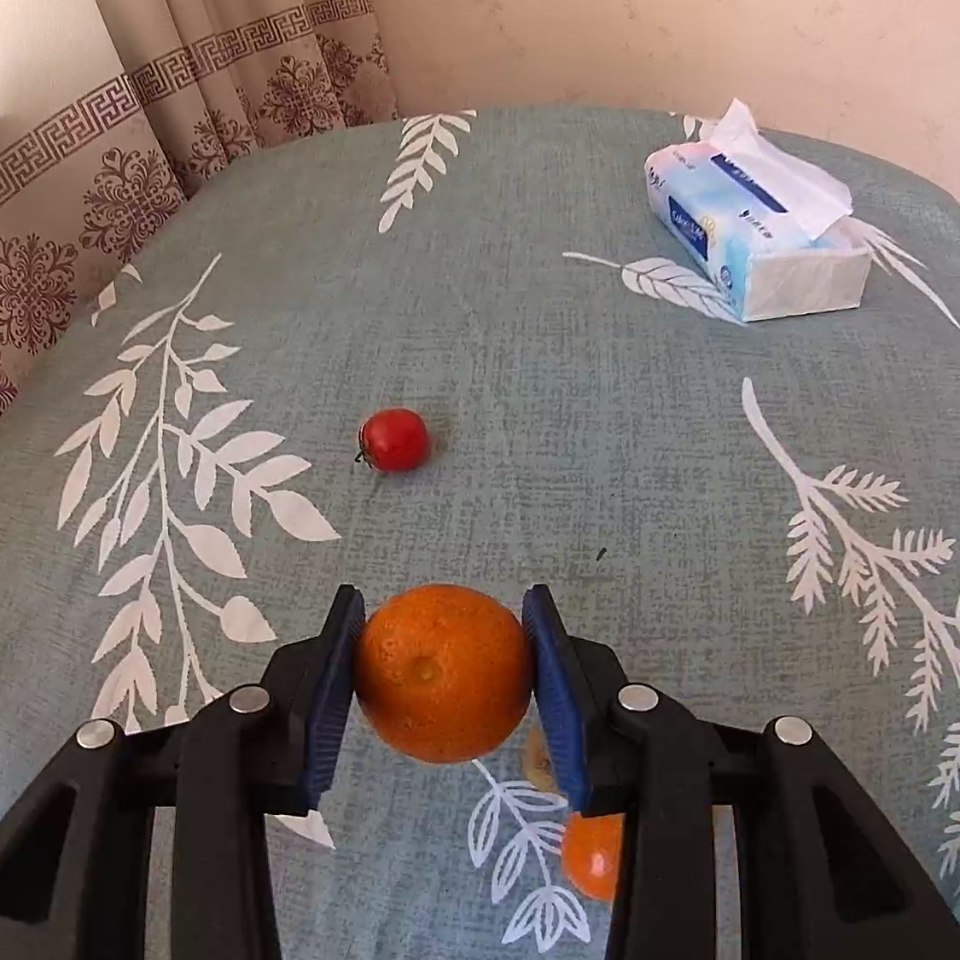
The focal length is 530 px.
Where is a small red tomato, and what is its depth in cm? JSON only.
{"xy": [394, 439], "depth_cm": 21.0}
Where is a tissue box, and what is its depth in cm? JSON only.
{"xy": [736, 228], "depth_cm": 20.9}
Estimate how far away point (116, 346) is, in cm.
31.7
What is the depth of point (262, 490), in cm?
23.0
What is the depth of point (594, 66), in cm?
73.0
